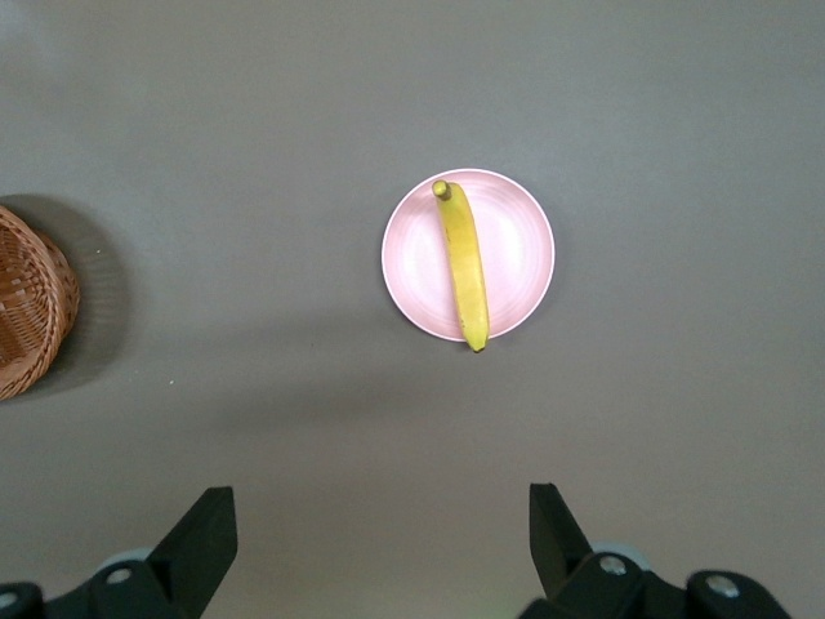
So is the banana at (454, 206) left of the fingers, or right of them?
I'd say right.

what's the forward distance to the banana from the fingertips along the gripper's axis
Roughly 0.372m ahead of the tips.

